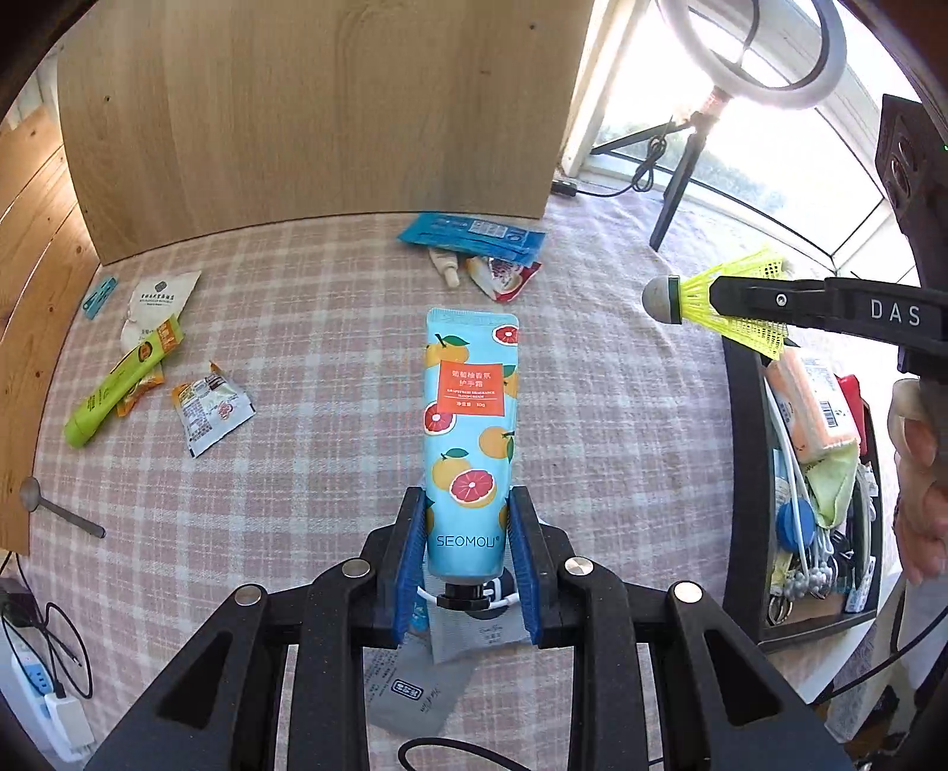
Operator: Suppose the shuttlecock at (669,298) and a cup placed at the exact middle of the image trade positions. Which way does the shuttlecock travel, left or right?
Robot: Left
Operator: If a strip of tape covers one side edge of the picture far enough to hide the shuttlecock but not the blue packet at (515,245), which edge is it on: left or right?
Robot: Right
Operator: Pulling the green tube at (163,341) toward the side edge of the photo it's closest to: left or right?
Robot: Left
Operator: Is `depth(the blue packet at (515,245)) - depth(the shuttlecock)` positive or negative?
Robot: Positive
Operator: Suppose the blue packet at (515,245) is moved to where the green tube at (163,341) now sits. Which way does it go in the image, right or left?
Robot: Left
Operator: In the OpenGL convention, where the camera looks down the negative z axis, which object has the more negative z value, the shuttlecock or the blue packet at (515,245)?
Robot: The blue packet
